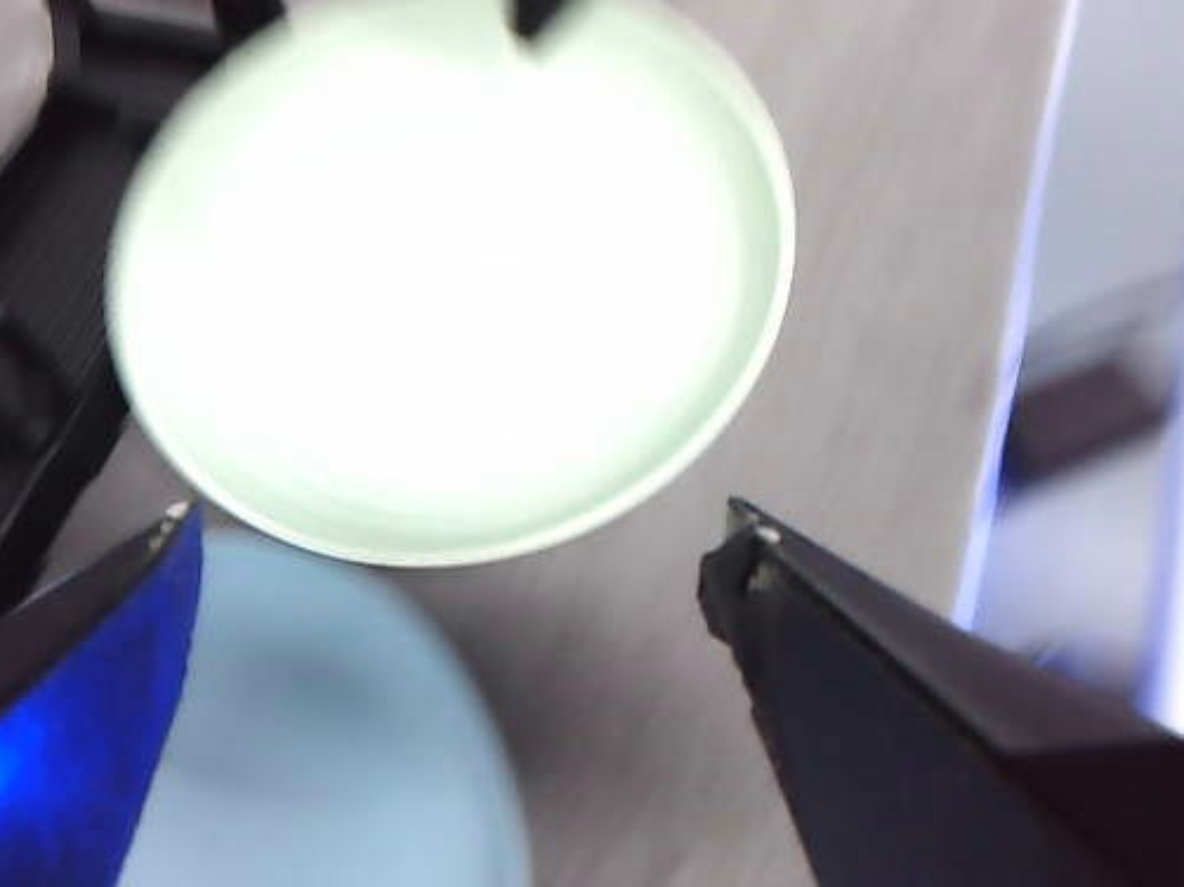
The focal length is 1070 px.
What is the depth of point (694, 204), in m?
0.31
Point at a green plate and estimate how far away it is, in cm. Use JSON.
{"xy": [451, 279], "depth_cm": 32.4}
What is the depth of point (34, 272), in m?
0.44
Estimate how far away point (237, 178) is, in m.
0.33
